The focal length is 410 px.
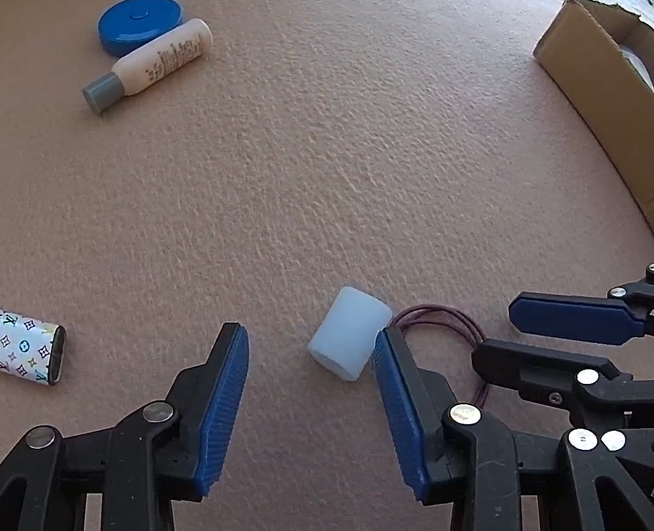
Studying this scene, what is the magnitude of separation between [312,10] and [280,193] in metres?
0.14

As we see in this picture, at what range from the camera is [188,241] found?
0.502 ft

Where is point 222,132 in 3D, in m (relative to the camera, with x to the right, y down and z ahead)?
(-0.048, -0.060, 0.175)

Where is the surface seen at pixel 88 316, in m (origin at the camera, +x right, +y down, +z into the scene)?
(-0.089, 0.021, 0.133)

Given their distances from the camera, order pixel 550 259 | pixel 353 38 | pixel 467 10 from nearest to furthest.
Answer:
1. pixel 550 259
2. pixel 353 38
3. pixel 467 10

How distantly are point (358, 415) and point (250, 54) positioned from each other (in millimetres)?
187

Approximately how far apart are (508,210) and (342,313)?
0.11m

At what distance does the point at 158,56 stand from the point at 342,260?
5.15 inches

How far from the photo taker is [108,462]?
0.06 metres

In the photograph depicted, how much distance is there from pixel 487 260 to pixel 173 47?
183 millimetres

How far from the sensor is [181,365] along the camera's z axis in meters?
0.14

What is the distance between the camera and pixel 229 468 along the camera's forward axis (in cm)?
12.6

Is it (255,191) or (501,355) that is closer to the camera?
(501,355)

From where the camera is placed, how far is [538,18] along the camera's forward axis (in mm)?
303

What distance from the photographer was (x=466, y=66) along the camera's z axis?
23.6 centimetres

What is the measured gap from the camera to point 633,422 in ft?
0.28

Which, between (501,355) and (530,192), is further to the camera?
(530,192)

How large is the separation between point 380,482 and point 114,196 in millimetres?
155

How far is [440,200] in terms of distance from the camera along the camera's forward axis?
0.613ft

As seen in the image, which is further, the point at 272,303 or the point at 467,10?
the point at 467,10

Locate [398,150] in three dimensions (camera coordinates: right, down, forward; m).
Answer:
(0.036, -0.056, 0.193)

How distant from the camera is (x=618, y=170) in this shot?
23.4 centimetres

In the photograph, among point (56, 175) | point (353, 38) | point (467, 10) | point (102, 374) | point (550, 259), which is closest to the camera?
point (102, 374)
